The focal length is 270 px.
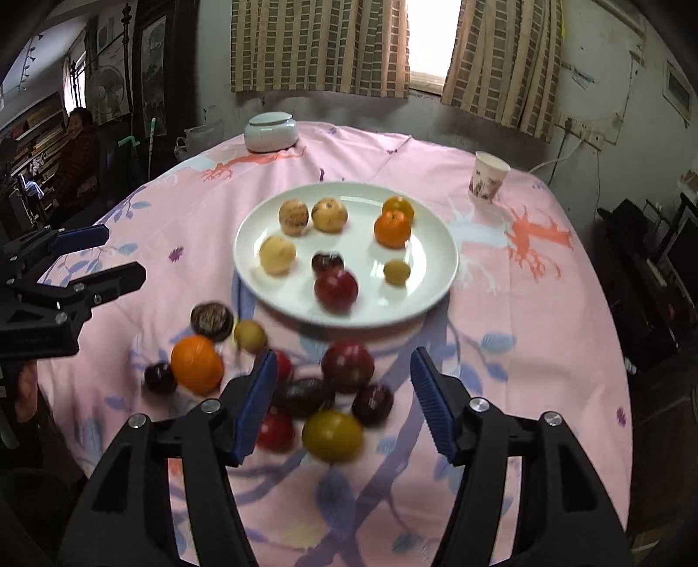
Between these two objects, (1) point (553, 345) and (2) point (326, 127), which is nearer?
(1) point (553, 345)

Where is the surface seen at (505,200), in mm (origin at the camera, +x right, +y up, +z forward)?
(321, 170, 451)

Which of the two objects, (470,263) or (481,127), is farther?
(481,127)

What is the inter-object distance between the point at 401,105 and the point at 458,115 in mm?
257

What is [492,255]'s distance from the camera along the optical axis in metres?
0.328

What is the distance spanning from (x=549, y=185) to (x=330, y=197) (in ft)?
3.633

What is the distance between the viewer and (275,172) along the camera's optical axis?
18.44 inches

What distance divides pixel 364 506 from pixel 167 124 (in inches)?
74.90

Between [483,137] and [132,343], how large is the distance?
4.235 ft

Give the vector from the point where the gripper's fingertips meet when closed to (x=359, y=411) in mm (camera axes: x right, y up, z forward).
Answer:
(9, -53, 47)

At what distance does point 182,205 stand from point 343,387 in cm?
41.5

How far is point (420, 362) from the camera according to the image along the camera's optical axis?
0.343 feet

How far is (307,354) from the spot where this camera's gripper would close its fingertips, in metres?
0.108

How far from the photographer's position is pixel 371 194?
377 mm

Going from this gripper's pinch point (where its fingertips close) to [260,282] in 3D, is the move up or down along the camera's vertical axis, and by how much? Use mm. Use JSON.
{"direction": "up", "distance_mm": 39}

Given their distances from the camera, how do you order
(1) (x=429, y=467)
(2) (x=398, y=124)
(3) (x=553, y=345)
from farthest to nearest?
(2) (x=398, y=124), (3) (x=553, y=345), (1) (x=429, y=467)

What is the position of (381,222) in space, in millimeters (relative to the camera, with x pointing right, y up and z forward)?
(43, 75, 313)

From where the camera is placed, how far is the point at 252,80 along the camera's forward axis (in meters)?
1.017

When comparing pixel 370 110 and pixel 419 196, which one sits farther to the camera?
pixel 370 110

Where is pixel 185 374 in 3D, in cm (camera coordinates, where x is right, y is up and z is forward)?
(-12.4, -6.9, 17.2)

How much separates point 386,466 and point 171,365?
0.602 ft

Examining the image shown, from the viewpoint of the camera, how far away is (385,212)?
318mm

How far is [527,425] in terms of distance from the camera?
6.4cm

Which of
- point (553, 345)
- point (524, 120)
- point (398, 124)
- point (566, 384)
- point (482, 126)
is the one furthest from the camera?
point (398, 124)

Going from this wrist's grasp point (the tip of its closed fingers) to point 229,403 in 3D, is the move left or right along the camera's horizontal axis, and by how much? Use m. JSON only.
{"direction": "left", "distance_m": 0.039}

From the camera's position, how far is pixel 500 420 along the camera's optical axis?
63 mm

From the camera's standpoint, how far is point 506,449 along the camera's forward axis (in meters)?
0.052
